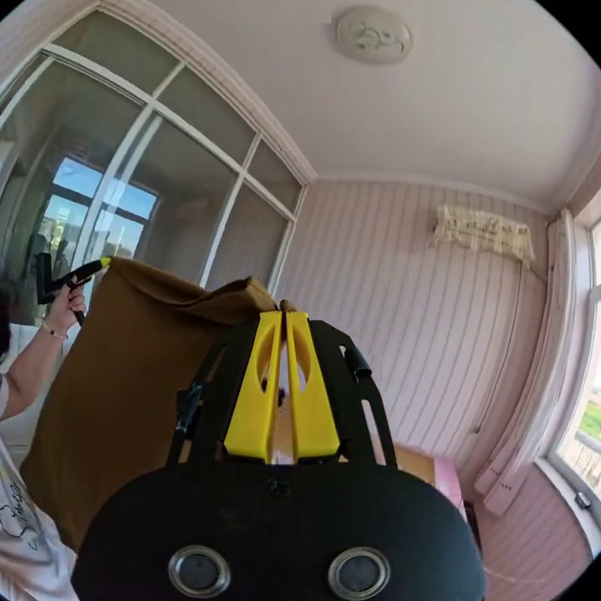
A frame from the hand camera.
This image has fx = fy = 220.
Taking depth into account, what's the distance between pixel x=418, y=275 and pixel x=353, y=302? Answer: approx. 0.70 m
If I drew a straight line from pixel x=430, y=234 to pixel x=472, y=361, how long would it be? Answer: approx. 1.23 m
Quick sanity check: pixel x=430, y=234 more than 0.9 m out from the camera? Answer: yes
what depth is pixel x=353, y=302 at Answer: approx. 2.28 m
Next, the distance between pixel x=231, y=471 and pixel x=464, y=270. Answer: approx. 2.29 m
Estimate the extra distance from the camera to pixel x=472, y=361 compared with pixel x=231, y=471. Answer: approx. 1.57 m
Could you figure out which of pixel x=464, y=270 and pixel x=363, y=284 is farther away? Answer: pixel x=363, y=284
